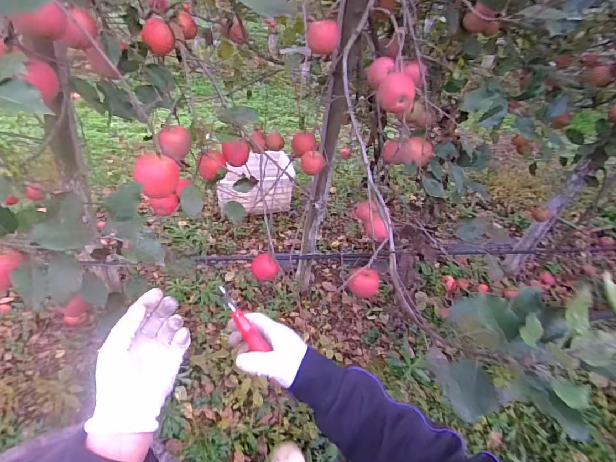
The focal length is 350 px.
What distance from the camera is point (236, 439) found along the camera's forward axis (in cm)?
129.6

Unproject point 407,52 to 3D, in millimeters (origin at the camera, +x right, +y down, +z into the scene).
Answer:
(231, -416, 821)

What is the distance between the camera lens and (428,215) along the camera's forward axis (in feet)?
3.568

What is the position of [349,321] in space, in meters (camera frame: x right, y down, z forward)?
(0.206, 0.449, 1.739)

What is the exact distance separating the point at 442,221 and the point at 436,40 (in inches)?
64.85

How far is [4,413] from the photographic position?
1208 mm

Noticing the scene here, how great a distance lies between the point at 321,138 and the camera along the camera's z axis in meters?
1.291

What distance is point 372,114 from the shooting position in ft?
3.666

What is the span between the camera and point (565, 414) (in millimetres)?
327

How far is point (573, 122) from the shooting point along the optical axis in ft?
5.016

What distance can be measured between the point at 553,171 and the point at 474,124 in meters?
2.074

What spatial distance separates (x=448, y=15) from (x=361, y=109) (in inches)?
13.30

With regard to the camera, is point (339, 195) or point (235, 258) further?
point (339, 195)

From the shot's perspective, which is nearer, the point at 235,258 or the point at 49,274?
the point at 49,274

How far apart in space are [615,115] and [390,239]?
1112 mm

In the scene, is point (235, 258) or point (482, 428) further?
point (235, 258)

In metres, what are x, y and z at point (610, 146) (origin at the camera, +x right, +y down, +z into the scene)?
(1.056, -0.295, 1.246)

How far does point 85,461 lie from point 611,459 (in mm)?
2066

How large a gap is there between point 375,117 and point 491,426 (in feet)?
4.475

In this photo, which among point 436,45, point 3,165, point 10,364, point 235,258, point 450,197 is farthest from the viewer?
point 450,197

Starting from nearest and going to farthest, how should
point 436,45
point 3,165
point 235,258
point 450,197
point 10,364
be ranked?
point 3,165 < point 436,45 < point 10,364 < point 235,258 < point 450,197

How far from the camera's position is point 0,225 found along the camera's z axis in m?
0.534

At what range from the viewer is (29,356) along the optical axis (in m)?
1.445
